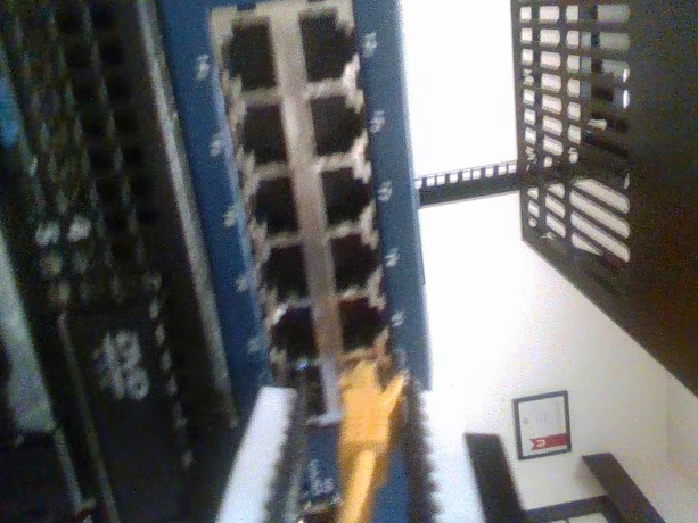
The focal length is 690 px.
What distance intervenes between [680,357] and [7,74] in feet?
1.10

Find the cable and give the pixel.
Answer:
(366,450)

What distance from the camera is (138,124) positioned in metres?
0.12

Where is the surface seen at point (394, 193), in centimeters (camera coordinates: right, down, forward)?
(0.9, -1.3, 13.7)

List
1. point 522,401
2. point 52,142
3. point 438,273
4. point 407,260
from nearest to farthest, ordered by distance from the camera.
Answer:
point 52,142 < point 407,260 < point 438,273 < point 522,401

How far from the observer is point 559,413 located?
263.9 centimetres

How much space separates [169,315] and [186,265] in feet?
0.03

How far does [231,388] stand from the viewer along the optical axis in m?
0.14

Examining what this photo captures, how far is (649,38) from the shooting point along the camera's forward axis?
330 millimetres

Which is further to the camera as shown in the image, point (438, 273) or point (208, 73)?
point (438, 273)

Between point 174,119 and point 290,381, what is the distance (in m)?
0.06

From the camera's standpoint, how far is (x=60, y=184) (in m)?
0.12

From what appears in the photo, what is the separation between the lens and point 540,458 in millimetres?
2693

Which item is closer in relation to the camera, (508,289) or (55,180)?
(55,180)

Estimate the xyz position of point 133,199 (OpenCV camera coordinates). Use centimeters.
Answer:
(-3.8, -1.1, 12.3)

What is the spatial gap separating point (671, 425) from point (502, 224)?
1115mm

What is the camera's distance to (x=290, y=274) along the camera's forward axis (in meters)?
0.14

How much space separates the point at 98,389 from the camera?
0.433 ft
